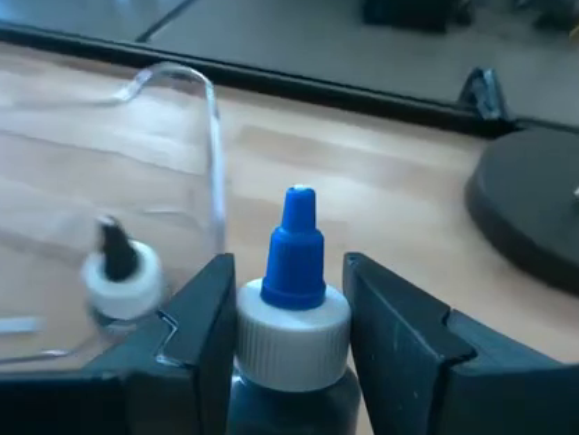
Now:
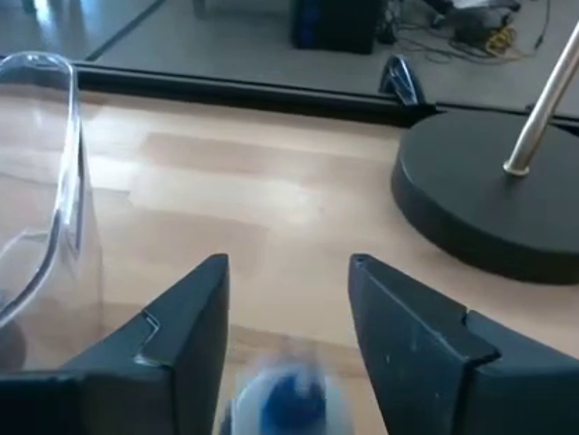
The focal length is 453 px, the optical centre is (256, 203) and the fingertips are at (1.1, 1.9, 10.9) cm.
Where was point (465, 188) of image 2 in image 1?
[536, 207]
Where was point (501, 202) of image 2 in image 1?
[570, 224]
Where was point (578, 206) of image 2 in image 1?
out of view
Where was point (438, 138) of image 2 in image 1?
[517, 156]
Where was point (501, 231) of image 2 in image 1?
[566, 252]
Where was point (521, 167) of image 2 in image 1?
out of view
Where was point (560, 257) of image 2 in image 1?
out of view
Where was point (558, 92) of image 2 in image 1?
out of view
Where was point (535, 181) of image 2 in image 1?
out of view
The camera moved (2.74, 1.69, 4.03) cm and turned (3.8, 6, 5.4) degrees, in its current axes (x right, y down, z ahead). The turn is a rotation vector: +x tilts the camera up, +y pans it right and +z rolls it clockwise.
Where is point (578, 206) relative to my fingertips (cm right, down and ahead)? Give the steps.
Same point in image 1: out of view, so can't triangulate
Depth ≈ 26.7 cm
Right of the camera ≈ 19.2 cm
Down from the camera ≈ 0.2 cm
Offset = (right, down, depth) - fingertips = (19.2, 0.2, 26.7) - (1.1, 1.9, 10.9) = (18.1, -1.7, 15.8) cm
Between the fingers? no
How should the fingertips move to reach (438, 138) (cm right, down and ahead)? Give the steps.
Same point in image 1: (517, 156)
Lens distortion: small
With the camera's turn undone = (517, 156) rotated by (-3.8, -6, -5.4) degrees = (452, 167)
Shift in y = 167 - 138 = 29 px
Pixels from centre = 167 - 203 = -36 px
Depth = (focal length * move down - pixels from centre * move ahead) / shift = (453 * 1.69 - (-36) * 4.03) / 29 = (765.57 - (-145.08)) / 29 = 910.65 / 29 = 31.4 cm
Right of the camera = (x - centre x) * depth / focal length = (438 - 256) * 31.4 / 453 = 12.6 cm
Down from the camera = (y - centre y) * depth / focal length = (138 - 203) * 31.4 / 453 = -4.5 cm
Offset = (right, down, depth) - fingertips = (12.6, -4.5, 31.4) - (1.1, 1.9, 10.9) = (11.5, -6.4, 20.5) cm
Between the fingers? no
